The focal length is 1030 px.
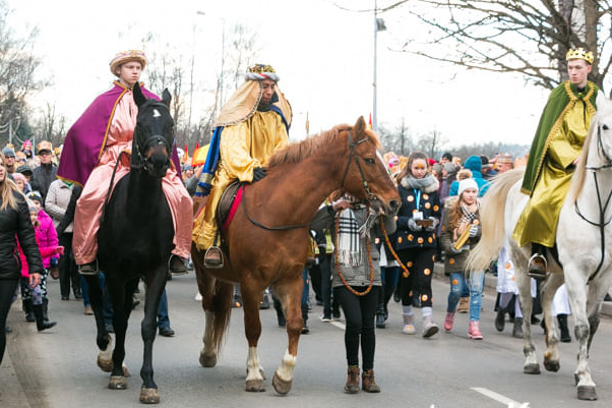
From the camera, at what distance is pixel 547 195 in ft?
32.3

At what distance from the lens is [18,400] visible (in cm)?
823

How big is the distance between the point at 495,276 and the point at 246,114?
11.5m

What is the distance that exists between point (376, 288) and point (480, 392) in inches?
48.6

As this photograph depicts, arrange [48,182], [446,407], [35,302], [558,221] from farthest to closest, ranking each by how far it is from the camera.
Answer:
1. [48,182]
2. [35,302]
3. [558,221]
4. [446,407]

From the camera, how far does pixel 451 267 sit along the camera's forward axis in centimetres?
1349

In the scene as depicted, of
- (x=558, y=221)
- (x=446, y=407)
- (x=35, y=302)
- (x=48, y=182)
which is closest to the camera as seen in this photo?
(x=446, y=407)

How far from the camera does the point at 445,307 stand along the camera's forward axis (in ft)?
52.5

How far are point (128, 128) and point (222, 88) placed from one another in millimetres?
46503

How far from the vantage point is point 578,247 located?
924 cm

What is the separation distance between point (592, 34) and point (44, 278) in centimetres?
1103

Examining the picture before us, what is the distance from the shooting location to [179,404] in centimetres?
809

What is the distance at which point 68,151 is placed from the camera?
372 inches

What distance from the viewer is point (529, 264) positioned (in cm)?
1008

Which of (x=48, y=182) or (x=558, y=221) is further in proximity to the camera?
(x=48, y=182)

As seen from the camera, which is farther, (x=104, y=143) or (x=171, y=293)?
(x=171, y=293)

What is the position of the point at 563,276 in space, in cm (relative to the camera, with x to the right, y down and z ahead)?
(254, 71, 1023)

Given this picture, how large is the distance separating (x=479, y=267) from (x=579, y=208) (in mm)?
2733

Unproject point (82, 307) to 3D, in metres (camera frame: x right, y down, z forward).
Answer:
(-3.21, 1.49, 14.80)

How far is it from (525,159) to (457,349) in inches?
260

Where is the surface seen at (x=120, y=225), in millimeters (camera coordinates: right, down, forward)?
(-1539, 177, 8521)

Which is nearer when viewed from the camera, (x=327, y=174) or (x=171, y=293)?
(x=327, y=174)

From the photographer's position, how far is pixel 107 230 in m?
8.65
